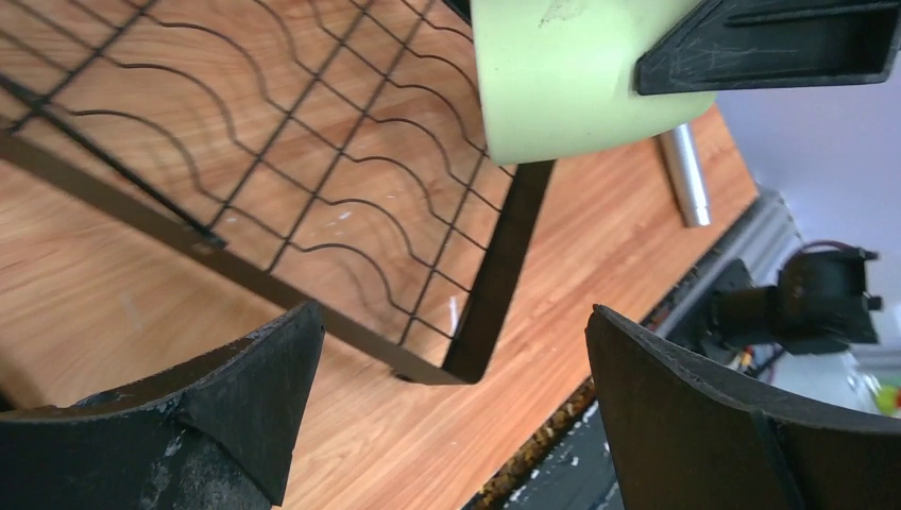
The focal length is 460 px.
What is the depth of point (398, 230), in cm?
32.9
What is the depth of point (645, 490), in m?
0.104
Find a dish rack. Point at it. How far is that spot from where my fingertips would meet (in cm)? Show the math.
Where the fingertips would meet: pixel (454, 313), depth ≈ 14.9 cm
Dish rack: pixel (329, 84), depth ≈ 32.5 cm
Ahead = object depth - fingertip depth = 32.5 - 14.9 = 17.6 cm
Right of the fingertips ≈ -9.0 cm
Down from the fingertips ≈ -14.2 cm
Distance = sqrt(ahead^2 + right^2 + down^2) = sqrt(17.6^2 + (-9.0)^2 + (-14.2)^2) = 24.3 cm
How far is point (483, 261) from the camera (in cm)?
33.7
